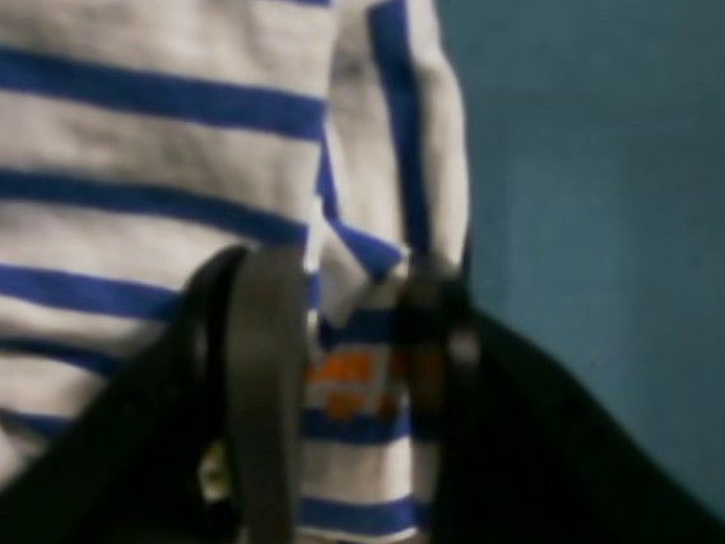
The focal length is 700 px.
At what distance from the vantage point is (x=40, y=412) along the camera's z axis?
0.111 meters

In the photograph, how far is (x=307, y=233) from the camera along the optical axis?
10.8 cm

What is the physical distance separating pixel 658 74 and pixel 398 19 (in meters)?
0.052

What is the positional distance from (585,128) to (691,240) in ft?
0.098

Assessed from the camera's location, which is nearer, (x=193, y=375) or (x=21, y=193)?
(x=193, y=375)

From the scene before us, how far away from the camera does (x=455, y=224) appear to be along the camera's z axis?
12.2 cm

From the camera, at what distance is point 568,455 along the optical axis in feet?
0.229

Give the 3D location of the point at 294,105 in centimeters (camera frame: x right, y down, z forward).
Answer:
(-1.0, -2.3, 10.1)

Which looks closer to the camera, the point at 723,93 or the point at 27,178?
the point at 27,178

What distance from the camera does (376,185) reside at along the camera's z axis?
124 millimetres

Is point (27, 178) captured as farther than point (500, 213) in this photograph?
No

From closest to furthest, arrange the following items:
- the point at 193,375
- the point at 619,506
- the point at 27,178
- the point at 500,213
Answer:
1. the point at 619,506
2. the point at 193,375
3. the point at 27,178
4. the point at 500,213

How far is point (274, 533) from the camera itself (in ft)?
0.305

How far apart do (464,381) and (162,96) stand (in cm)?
5.8

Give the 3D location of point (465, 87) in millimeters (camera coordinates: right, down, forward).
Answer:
(18, -33, 130)

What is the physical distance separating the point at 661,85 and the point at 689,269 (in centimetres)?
3.5

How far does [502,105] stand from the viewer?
13.1 cm

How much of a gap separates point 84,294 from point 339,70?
0.181 feet

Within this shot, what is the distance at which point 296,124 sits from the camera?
3.99 inches

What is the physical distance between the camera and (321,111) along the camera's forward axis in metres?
0.103

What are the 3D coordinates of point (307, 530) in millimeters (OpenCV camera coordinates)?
(-10, 47, 122)

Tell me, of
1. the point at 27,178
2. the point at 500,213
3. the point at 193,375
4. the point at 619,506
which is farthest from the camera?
the point at 500,213

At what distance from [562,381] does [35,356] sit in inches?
3.26
